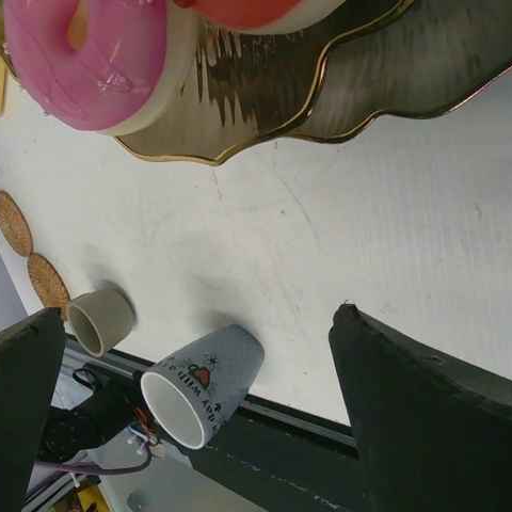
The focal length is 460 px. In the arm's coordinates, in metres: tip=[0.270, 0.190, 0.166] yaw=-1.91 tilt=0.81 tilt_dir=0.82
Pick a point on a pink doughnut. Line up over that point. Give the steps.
Pink doughnut: pixel (105, 84)
Spot straight below the gripper: (399, 177)
Gap right in the image ≈ -0.034 m
Gap up in the image ≈ 0.066 m
Image right, in the arm's axes = (cos(yaw), sin(yaw)) = (cos(-1.91), sin(-1.91)) = (-0.333, -0.943)
Image up, in the arm's axes = (-sin(yaw), cos(yaw)) = (0.943, -0.333)
Move = gap right × image right + gap up × image up = -0.034 × (-0.333, -0.943) + 0.066 × (0.943, -0.333) = (0.074, 0.010) m
New position = tip + move = (0.270, 0.190) + (0.074, 0.010) = (0.344, 0.200) m
Distance to move = √(0.074² + 0.010²) = 0.075 m
Lined up already (within 0.02 m)? 0.075 ≥ 0.02, so no
